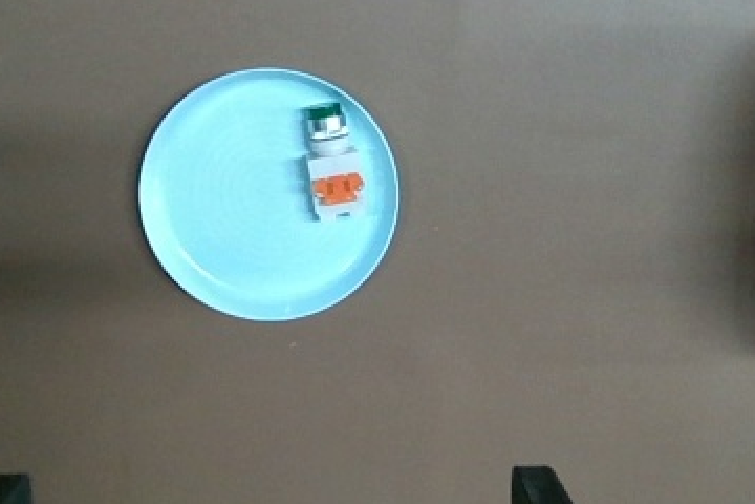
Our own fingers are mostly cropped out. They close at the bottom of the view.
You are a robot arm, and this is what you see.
[request] Sideways adjustment for the blue plate @ (233, 234)?
(1) 59 millimeters left (2) 59 millimeters right
[reply] 1
[request] Along the line the hand is pointing, how far ahead of the fingertips does the blue plate @ (233, 234) lie?
(1) 197 millimeters (2) 431 millimeters
[reply] 2
